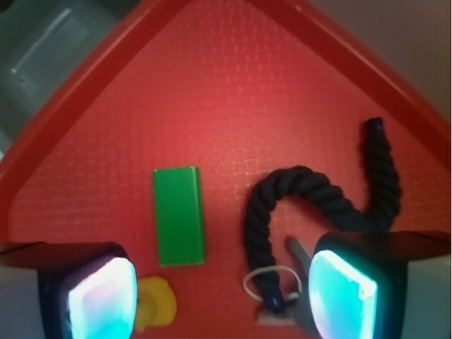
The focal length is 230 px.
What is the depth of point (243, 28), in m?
0.178
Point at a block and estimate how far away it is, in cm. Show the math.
Location: (178, 215)
Edges: (175, 168), (183, 265)
Span in the image = √((183 − 175)² + (265 − 168)²) = 97 px
Real span ≈ 6.2 cm
Depth = focal length × real span / span in the image = 230 × 6.2 / 97 = 14.7 cm
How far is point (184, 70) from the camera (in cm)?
17.5
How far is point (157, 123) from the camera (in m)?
0.171
